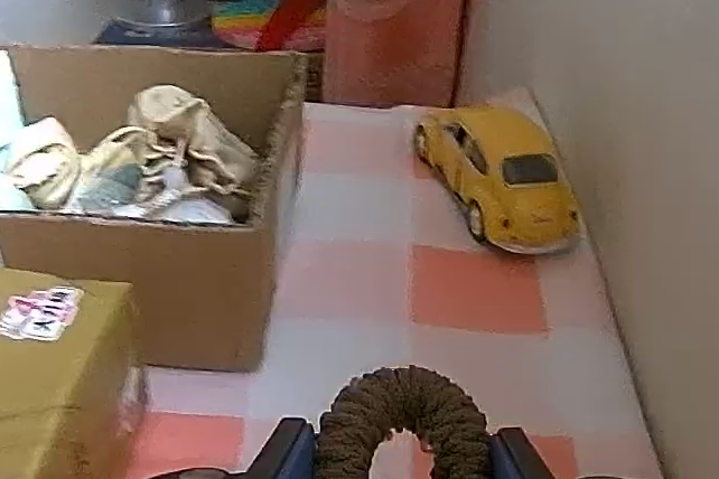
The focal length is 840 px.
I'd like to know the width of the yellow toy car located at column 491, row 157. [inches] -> In reality, the yellow toy car located at column 491, row 157 is 2.0 in wide.
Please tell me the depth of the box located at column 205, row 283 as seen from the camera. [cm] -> From the lens, the box located at column 205, row 283 is about 26.6 cm away.
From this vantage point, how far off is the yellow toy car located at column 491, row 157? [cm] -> The yellow toy car located at column 491, row 157 appears at a camera distance of 37.1 cm.
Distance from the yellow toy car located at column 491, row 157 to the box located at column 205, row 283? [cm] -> The box located at column 205, row 283 and the yellow toy car located at column 491, row 157 sit about 15.6 cm from each other.
